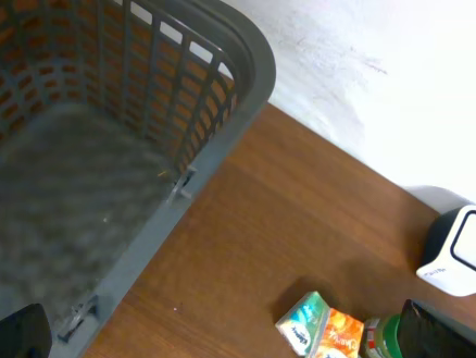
Verify: width of the green snack packet at pixel (x=299, y=322) > 30 mm?
=> Yes.
Estimate the actual length of the green snack packet at pixel (x=299, y=322). Reply in plain English.
=> The longest side of the green snack packet at pixel (x=299, y=322) is approximately 73 mm.
What is the Euclidean distance between the green snack packet at pixel (x=299, y=322) and the grey slatted plastic basket at pixel (x=70, y=108)? Reply in plain English.
=> As the crow flies, the green snack packet at pixel (x=299, y=322) to the grey slatted plastic basket at pixel (x=70, y=108) is 439 mm.
